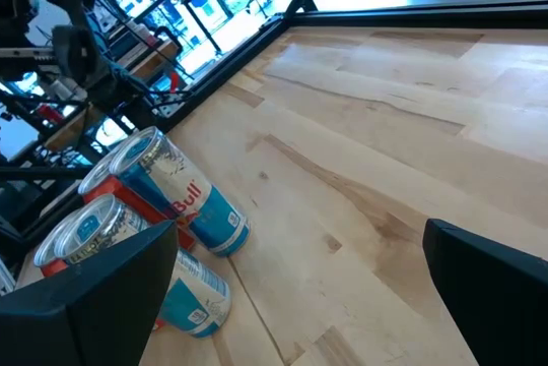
Would the gripper still be short of the blue-tab can at pixel 197,304 after advancing 2.2 inches in the direction it points? -> yes
Quick sanity check: is the silver-and-blue drink can at pixel 151,166 closer than 20 inches to the end effector tips? -> yes
In the image from the wrist camera, what shift lines the gripper up on the blue-tab can at pixel 197,304 (inches)? -> left: 2.8, down: 4.8
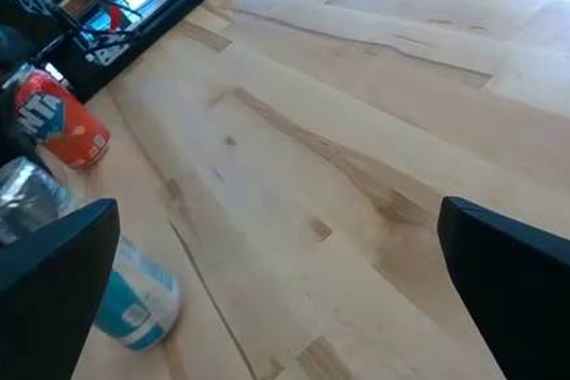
Would the gripper still be short of the can at pixel 56,119 after advancing 40 inches in the direction it points? -> no
